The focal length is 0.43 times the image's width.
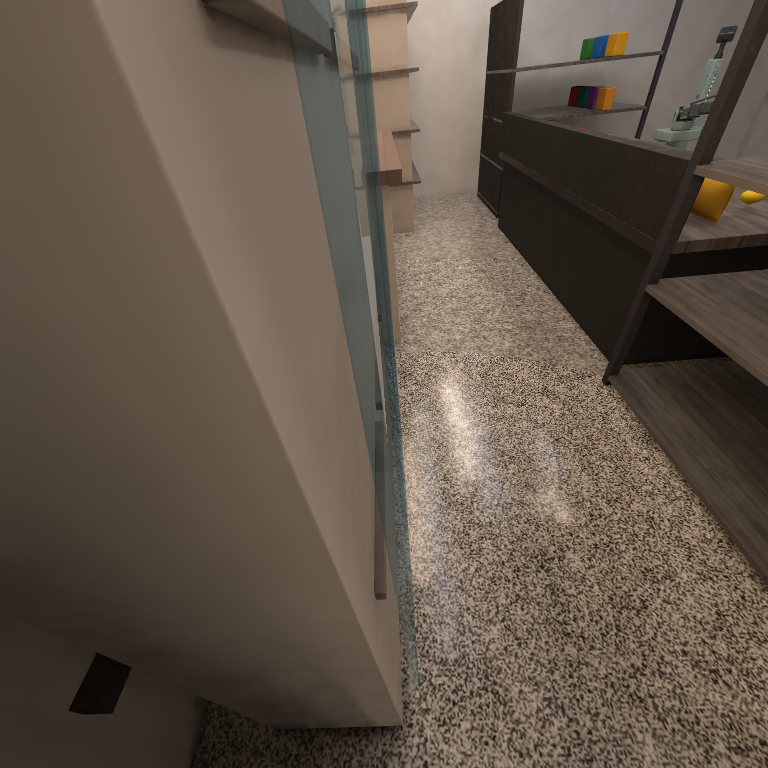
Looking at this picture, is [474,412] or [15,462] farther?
[474,412]

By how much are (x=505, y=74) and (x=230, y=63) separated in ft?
16.964

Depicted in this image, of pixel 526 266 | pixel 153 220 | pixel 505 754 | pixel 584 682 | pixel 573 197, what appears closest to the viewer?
pixel 153 220

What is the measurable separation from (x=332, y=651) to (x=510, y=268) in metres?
3.581

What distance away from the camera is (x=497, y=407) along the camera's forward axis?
2.083m

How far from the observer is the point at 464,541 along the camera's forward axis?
1.508m

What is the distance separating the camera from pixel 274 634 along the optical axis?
18.73 inches

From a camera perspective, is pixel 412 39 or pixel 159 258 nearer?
pixel 159 258

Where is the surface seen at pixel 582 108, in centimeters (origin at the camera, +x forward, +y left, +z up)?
(432.2, -242.1, 336.0)

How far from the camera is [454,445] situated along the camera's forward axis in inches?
74.81

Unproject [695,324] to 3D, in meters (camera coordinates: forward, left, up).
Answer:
(1.456, -1.280, 0.244)

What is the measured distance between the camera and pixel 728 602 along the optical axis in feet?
4.134

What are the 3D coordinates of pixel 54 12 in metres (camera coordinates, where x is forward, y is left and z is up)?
(0.100, 0.093, 0.104)

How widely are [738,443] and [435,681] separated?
5.630ft

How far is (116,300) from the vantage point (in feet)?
0.514

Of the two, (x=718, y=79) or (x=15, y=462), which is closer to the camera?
(x=15, y=462)

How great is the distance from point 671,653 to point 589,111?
5098mm

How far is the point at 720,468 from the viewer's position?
5.147 feet

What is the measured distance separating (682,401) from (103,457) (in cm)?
242.1

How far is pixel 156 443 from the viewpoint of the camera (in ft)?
0.720

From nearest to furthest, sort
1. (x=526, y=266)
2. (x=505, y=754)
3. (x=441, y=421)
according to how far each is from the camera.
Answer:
(x=505, y=754) < (x=441, y=421) < (x=526, y=266)

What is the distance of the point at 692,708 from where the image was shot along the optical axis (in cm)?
106.8

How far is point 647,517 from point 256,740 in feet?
5.468
